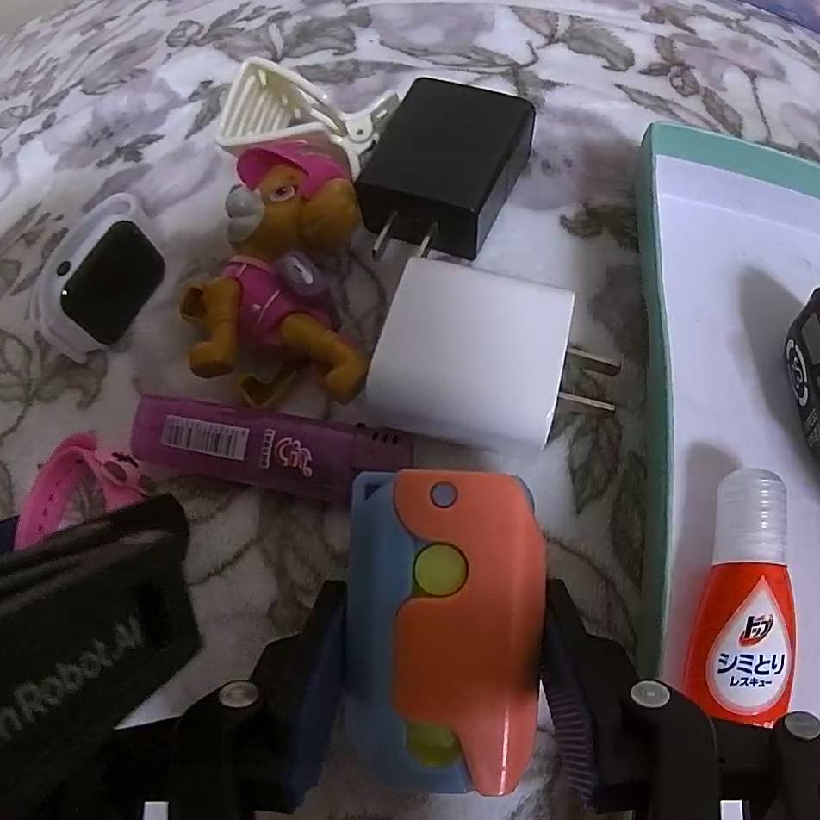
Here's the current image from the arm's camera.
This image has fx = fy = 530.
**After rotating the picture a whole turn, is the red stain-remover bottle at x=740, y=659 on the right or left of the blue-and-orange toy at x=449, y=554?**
right

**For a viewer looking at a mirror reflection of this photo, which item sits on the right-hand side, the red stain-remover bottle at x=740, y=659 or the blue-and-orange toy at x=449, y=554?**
the blue-and-orange toy

